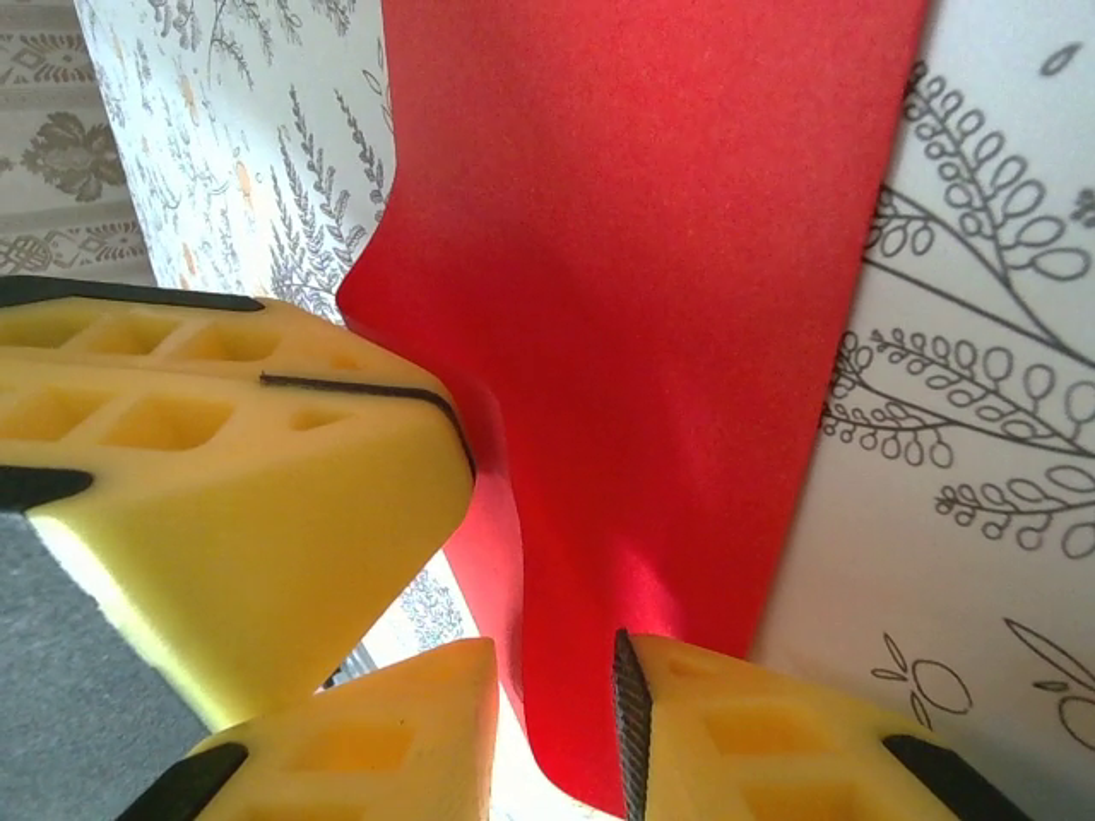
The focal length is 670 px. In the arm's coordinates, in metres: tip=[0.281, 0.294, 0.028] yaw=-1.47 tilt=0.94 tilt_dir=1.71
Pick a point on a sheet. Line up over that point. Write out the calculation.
Sheet: pixel (685, 257)
Where the gripper would land: (643, 615)
Error right in the image ≈ 0.003 m
Error up in the image ≈ 0.055 m
Image right, in the arm's axes = (cos(yaw), sin(yaw)) = (cos(-1.47), sin(-1.47)) = (0.101, -0.995)
Image up, in the arm's axes = (-sin(yaw), cos(yaw)) = (0.995, 0.101)
Move = error right · image right + error up · image up = 0.003 · (0.101, -0.995) + 0.055 · (0.995, 0.101) = (0.055, 0.003) m
New position = tip + move = (0.281, 0.294) + (0.055, 0.003) = (0.336, 0.297) m
Distance to move = √(0.055² + 0.003²) = 0.055 m
Already lined up (within 0.02 m)? 0.055 ≥ 0.02, so no
